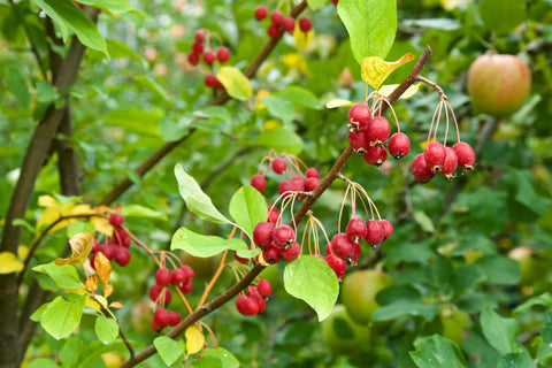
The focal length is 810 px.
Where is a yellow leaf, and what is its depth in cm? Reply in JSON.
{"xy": [380, 69], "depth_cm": 49.3}
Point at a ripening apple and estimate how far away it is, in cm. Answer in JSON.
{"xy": [498, 84], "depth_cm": 91.2}
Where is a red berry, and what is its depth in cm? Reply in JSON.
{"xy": [450, 163], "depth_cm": 50.3}
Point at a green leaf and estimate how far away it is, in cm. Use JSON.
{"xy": [204, 243], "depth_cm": 50.6}
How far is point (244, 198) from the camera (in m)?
0.538
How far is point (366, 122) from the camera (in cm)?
48.2
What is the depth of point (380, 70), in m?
0.494
